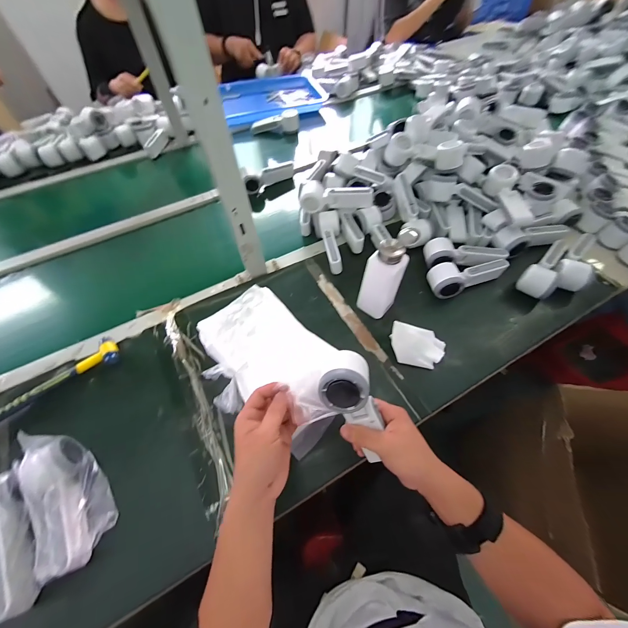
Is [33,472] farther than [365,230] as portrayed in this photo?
No

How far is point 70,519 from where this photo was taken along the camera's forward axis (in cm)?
36.9

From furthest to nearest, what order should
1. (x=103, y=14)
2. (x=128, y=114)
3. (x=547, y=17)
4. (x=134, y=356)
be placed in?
(x=547, y=17) > (x=103, y=14) > (x=128, y=114) > (x=134, y=356)

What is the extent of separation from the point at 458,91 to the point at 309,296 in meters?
1.051

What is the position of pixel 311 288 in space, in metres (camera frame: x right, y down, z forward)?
(-0.005, -0.055, 0.603)

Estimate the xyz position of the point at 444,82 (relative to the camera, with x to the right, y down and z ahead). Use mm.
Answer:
(487, -865, 1045)

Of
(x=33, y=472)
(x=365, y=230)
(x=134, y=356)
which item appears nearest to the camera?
(x=33, y=472)

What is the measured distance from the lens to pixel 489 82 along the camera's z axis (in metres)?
1.054

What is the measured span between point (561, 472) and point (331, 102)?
1323 mm

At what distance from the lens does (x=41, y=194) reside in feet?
3.649

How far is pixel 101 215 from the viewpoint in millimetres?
1409

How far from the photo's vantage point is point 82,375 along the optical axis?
50.5cm

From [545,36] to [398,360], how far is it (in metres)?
1.556

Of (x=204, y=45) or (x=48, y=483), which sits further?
(x=204, y=45)

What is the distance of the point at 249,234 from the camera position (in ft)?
1.701

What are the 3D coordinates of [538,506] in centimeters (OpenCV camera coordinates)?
(46.8, 40.1, 58.4)

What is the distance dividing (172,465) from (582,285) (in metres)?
0.905

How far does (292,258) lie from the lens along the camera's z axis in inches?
25.71

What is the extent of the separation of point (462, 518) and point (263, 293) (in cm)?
43.4

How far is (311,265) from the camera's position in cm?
63.7

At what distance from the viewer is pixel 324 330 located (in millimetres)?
553

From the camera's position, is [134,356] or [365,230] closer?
[134,356]

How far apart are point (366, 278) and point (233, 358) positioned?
266 millimetres
